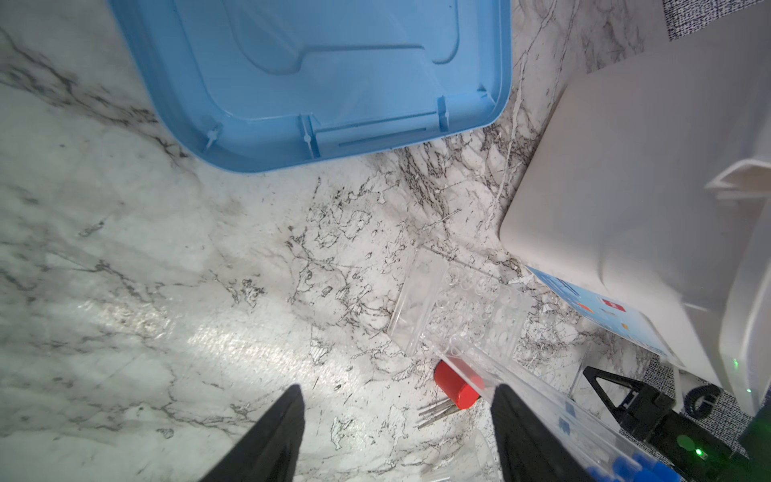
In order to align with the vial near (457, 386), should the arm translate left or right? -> Right
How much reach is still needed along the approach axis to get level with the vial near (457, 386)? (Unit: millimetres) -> Roughly 108 millimetres
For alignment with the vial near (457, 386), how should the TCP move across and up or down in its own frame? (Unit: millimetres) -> Right 59 millimetres, down 132 millimetres
